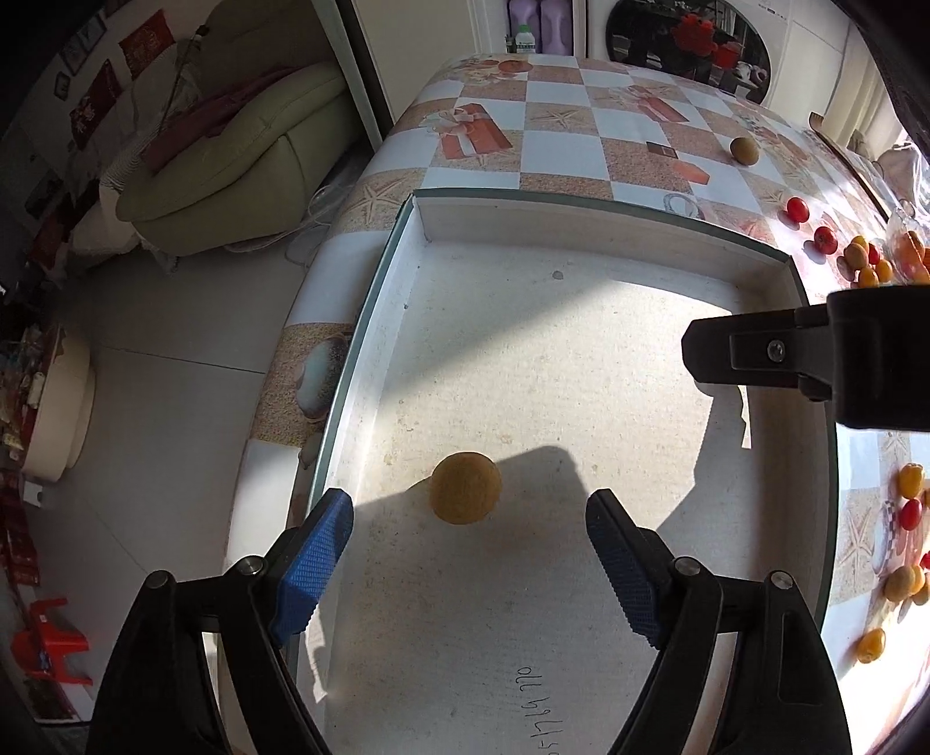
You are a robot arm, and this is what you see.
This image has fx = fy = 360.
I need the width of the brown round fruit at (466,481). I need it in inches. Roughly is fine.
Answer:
Approximately 1 inch.
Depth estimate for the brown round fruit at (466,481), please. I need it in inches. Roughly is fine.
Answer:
About 5 inches from the camera.
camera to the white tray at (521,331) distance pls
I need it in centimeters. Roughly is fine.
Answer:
Its depth is about 16 centimeters.
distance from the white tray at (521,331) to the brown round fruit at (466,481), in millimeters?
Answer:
It's about 76 millimeters.
